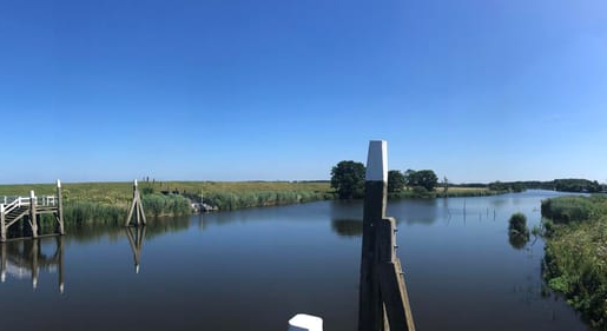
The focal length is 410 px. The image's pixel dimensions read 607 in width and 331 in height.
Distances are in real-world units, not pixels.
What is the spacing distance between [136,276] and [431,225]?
2211 centimetres

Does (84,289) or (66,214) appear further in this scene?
(66,214)

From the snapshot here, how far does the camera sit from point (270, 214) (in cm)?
3669

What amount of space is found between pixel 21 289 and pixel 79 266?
291 cm

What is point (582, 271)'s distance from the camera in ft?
38.6

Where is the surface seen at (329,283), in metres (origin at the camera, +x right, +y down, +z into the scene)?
(0.79, 3.67, 12.79)

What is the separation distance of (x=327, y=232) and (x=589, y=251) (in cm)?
1452

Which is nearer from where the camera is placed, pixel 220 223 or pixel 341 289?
pixel 341 289

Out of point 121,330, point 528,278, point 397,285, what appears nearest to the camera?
point 397,285

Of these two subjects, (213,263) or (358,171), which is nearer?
(213,263)

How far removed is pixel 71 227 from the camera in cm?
2404

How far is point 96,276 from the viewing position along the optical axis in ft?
43.1

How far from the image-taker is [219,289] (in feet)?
38.9

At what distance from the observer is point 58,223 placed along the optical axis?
72.3 feet

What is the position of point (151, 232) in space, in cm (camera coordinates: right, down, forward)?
(-898, 398, 2366)

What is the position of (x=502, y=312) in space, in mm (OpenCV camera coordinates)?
(4841, 3606, 10313)

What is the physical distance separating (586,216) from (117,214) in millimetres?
29151

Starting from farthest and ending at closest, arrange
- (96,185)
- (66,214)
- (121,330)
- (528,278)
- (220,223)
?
(96,185)
(220,223)
(66,214)
(528,278)
(121,330)

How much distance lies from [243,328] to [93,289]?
5.55m

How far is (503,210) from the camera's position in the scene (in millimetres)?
47975

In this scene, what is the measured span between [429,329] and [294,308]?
325 centimetres

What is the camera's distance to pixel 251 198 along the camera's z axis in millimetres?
45511

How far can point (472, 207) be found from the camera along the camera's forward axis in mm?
51668
